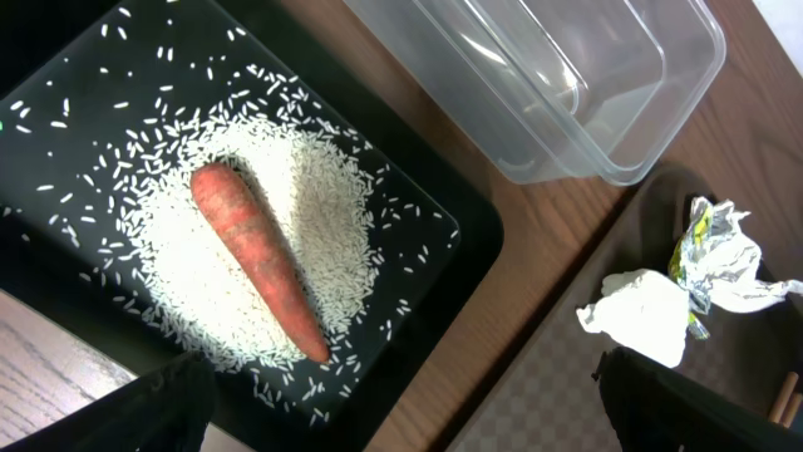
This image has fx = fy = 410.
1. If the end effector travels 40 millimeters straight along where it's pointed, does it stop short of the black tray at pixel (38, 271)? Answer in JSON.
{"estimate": true}
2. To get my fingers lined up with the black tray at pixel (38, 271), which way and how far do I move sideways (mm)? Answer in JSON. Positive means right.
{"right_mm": -186}
